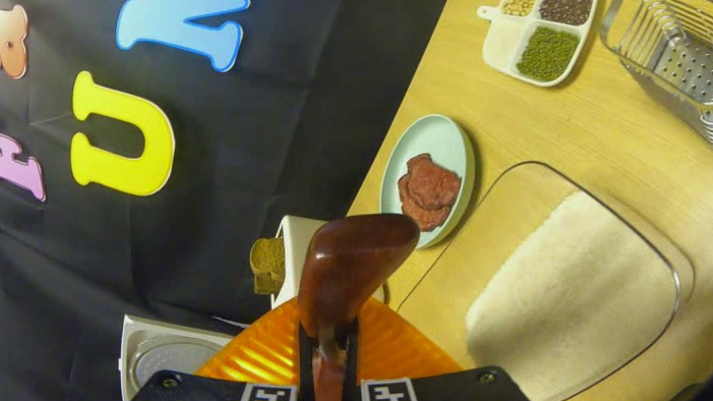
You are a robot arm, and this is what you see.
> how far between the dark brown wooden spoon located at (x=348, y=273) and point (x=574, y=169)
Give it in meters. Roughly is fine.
about 0.28 m
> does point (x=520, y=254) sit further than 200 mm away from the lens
yes
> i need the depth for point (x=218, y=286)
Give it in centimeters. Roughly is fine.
about 86 cm
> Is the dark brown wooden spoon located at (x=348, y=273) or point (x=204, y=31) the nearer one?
the dark brown wooden spoon located at (x=348, y=273)
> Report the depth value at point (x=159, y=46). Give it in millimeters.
about 508 mm
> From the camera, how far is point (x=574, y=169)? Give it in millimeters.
about 260 mm
